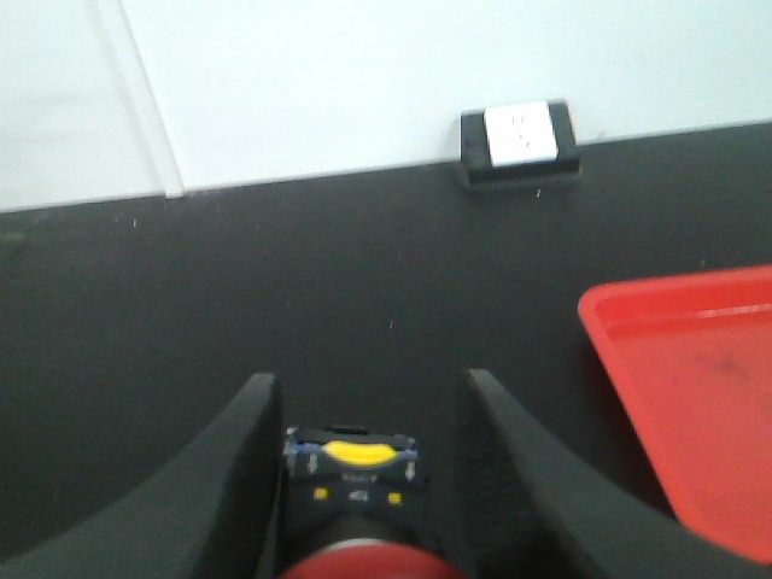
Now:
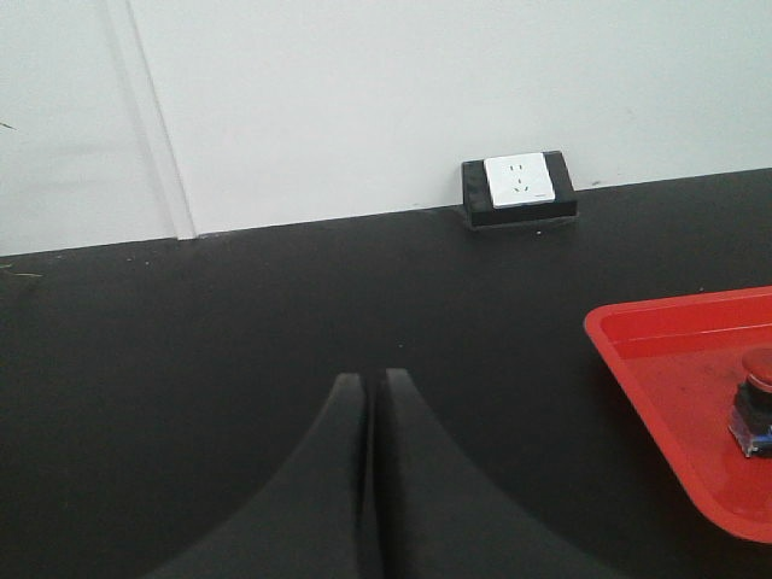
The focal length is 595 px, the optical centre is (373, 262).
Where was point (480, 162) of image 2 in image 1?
[480, 115]
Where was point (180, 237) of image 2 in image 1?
[168, 193]
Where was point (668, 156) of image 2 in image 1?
[680, 106]
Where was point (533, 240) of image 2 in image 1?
[532, 201]
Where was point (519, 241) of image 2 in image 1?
[517, 204]
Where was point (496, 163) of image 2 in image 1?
[497, 115]
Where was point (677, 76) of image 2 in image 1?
[694, 21]
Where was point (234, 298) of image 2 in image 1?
[223, 266]
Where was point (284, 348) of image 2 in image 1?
[273, 324]
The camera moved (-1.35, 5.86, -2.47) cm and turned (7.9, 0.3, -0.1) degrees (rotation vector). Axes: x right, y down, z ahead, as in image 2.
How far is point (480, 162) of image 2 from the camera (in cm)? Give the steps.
In image 1: (480, 115)
Lens distortion: small
Corrected for the turn = (480, 115) rotated by (-7.9, -0.3, 0.1) degrees = (474, 200)
Disparity in y = 200 − 162 = 38 px
Pixels from centre = 200 − 262 = -62 px
Depth = (focal length × move down − pixels from centre × move ahead) ÷ disparity = (595 × 5.86 − (-62) × (-2.47)) ÷ 38 = (3486.7 − 153.14) ÷ 38 = 3333.56 ÷ 38 = 87.7 cm
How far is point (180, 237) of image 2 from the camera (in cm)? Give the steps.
In image 1: (168, 193)
Lens distortion: small
Corrected for the turn = (168, 193) rotated by (-7.9, -0.3, 0.1) degrees = (166, 275)
Disparity in y = 275 − 237 = 38 px
Pixels from centre = 275 − 262 = 13 px
Depth = (focal length × move down − pixels from centre × move ahead) ÷ disparity = (595 × 5.86 − 13 × (-2.47)) ÷ 38 = (3486.7 − (-32.11)) ÷ 38 = 3518.81 ÷ 38 = 92.6 cm
